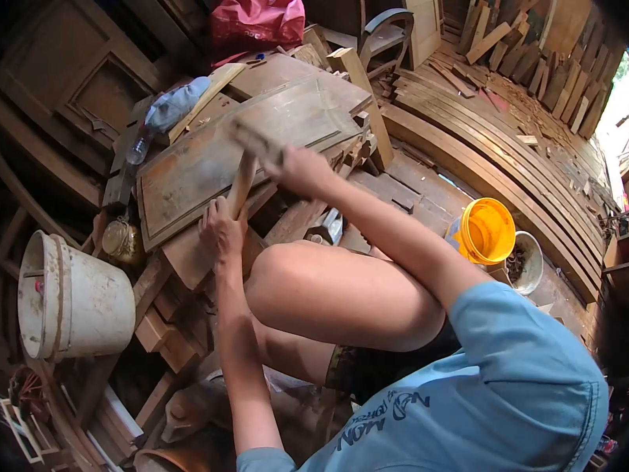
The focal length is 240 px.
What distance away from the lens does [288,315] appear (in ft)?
0.811

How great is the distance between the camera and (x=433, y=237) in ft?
0.963

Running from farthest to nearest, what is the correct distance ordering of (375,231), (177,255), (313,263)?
(177,255), (375,231), (313,263)

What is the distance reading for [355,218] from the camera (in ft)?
1.131

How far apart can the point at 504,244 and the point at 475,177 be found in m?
0.468

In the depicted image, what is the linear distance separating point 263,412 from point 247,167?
44.6 centimetres

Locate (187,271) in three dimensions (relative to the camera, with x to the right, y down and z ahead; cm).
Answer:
(-27.0, 7.5, 46.0)

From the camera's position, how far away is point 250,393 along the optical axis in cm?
30.8

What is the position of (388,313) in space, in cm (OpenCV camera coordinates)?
(8.6, 8.9, 26.1)

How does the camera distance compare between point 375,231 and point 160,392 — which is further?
point 160,392

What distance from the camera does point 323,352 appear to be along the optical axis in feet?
1.553

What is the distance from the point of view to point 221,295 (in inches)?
15.64

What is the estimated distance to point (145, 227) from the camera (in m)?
0.484

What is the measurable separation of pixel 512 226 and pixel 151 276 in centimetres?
125.9

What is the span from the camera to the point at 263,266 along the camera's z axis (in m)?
0.262

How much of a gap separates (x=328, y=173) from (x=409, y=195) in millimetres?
944

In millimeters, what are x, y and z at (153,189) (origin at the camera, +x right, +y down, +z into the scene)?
(-409, -122, 512)

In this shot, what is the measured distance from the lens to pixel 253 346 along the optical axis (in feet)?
1.213

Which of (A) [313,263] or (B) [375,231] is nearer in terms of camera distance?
(A) [313,263]

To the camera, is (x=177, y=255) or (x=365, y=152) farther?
(x=365, y=152)

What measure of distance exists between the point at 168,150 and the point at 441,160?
4.218ft

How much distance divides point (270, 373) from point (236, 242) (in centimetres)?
82.1

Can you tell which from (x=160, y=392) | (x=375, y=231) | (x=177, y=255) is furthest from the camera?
(x=160, y=392)
